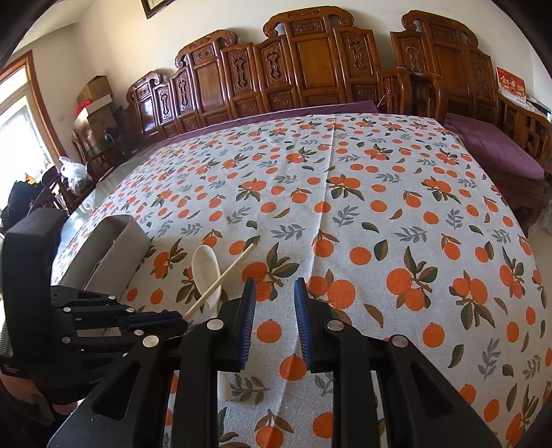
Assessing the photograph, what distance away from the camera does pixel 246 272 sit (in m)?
0.212

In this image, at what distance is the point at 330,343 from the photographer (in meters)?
0.072

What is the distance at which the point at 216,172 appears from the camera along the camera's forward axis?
0.398 meters

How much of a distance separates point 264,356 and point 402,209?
0.703 ft

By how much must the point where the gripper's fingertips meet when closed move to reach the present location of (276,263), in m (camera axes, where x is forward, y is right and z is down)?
(0.082, 0.000, -0.006)

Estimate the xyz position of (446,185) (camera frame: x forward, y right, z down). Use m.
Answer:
(0.225, 0.246, -0.067)

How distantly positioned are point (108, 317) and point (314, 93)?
1.271 m

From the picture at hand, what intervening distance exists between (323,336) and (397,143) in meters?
0.395

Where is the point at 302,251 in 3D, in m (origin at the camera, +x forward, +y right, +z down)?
(0.214, 0.028, 0.019)

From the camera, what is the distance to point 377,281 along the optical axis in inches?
6.66

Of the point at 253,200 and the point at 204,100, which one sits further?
the point at 204,100

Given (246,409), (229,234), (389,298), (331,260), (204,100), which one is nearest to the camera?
(246,409)

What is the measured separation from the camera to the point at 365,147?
341 mm

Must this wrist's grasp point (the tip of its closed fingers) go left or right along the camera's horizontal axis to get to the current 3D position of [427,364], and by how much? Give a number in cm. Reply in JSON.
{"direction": "right", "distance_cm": 5.5}

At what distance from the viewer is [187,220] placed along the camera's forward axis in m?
0.306

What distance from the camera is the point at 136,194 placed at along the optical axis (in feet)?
1.496

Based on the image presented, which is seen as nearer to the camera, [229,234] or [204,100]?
[229,234]

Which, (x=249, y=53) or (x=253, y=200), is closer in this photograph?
(x=253, y=200)

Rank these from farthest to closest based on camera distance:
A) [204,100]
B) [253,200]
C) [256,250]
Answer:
1. [204,100]
2. [253,200]
3. [256,250]

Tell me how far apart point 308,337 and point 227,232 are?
204 mm

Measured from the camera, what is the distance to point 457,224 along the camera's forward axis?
18.0cm

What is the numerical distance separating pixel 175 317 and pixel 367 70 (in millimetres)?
1288

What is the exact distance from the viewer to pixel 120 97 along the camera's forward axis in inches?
53.54

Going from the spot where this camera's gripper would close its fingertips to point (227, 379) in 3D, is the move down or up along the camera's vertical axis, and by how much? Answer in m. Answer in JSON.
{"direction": "down", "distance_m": 0.081}

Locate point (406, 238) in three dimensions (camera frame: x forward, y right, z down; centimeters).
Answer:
(19.0, 13.7, 0.6)

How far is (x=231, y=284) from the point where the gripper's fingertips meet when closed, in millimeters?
89

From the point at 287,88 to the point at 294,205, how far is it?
1.102 metres
